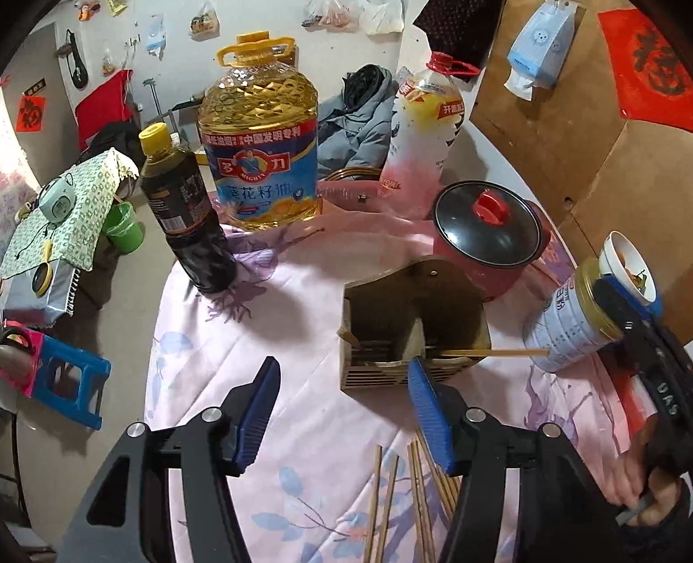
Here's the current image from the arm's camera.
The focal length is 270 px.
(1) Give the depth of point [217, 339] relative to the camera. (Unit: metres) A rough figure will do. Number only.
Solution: 0.36
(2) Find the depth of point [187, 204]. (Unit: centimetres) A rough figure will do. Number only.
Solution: 26
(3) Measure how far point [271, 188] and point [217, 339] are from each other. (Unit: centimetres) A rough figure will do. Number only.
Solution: 23
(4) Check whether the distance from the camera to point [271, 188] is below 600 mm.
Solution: yep
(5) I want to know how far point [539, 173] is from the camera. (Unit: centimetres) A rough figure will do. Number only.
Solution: 63
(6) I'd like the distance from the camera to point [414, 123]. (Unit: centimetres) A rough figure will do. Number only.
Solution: 32
